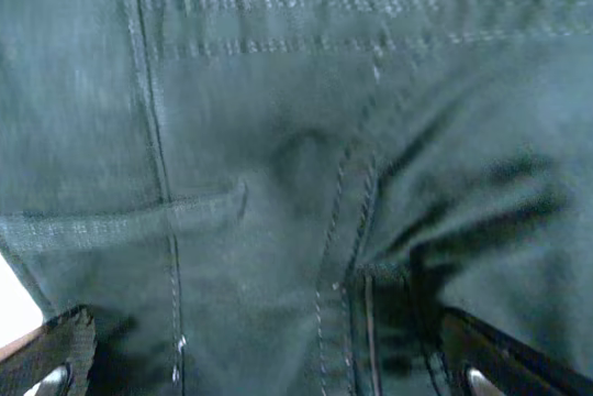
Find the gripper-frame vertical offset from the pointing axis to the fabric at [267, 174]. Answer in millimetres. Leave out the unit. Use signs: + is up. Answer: 31
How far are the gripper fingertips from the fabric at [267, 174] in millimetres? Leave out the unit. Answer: 44
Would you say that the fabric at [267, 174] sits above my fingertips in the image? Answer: yes
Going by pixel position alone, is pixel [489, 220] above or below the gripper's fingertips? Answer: above
